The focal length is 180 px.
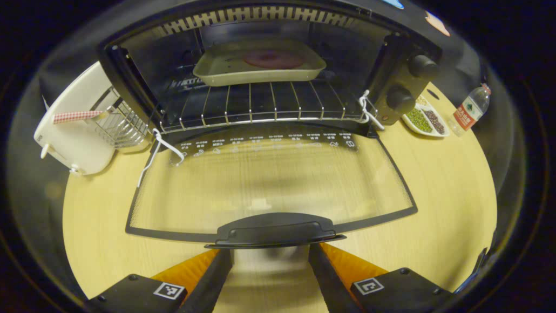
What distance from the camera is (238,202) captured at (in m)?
0.17

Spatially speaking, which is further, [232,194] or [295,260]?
[232,194]

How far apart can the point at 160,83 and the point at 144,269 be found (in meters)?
0.26

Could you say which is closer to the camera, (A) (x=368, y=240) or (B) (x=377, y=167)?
(A) (x=368, y=240)

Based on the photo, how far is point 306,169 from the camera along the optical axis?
198 mm

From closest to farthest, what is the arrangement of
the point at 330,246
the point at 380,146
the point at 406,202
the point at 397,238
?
the point at 330,246 → the point at 397,238 → the point at 406,202 → the point at 380,146

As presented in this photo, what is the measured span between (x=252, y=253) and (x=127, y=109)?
256mm

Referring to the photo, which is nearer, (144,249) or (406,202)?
(144,249)

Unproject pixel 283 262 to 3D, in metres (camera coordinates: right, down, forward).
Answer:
(0.008, 0.117, 0.139)

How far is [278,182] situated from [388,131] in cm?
20.6

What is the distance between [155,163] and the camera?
0.20 metres

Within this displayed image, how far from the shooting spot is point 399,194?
0.596 ft

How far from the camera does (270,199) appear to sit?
0.17 m

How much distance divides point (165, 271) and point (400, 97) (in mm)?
290

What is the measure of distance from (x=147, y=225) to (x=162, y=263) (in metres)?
0.06

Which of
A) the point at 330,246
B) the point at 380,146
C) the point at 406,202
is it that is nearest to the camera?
the point at 330,246

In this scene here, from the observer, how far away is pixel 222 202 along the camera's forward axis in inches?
6.74

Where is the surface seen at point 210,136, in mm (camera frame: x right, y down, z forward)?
(-90, -33, 221)

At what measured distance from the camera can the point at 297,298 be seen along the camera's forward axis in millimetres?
114

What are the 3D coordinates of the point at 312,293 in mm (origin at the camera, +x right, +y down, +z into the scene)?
(39, 153, 117)

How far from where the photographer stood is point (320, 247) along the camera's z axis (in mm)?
124

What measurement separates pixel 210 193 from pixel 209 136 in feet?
0.30

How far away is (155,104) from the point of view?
0.16 meters
